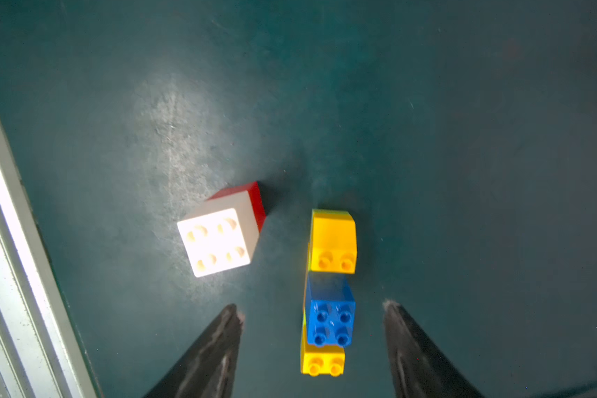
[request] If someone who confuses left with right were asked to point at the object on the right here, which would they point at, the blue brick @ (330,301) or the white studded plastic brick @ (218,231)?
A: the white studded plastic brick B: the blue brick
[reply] A
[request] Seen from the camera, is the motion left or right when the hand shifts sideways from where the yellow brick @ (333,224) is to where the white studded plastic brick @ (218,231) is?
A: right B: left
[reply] B
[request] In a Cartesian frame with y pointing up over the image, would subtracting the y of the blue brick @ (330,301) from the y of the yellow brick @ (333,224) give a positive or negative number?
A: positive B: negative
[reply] A
